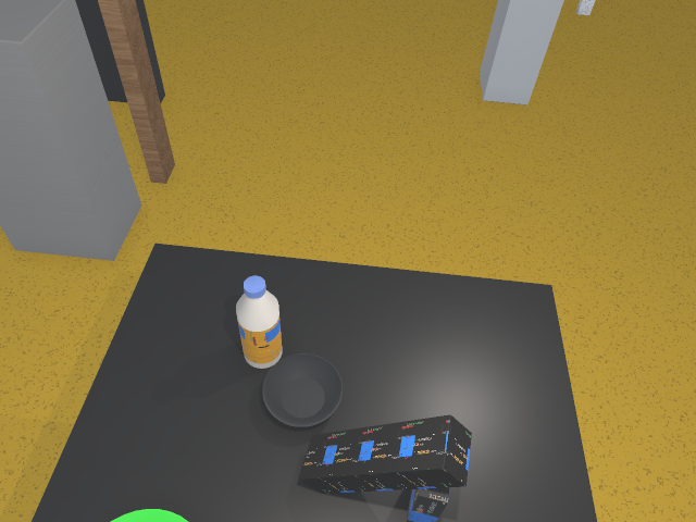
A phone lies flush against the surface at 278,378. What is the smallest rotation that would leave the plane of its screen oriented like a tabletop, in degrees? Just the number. 44
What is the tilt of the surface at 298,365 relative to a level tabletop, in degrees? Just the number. 46
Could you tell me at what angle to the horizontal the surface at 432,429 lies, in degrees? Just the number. 44
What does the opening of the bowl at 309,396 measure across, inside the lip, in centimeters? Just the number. 11.6
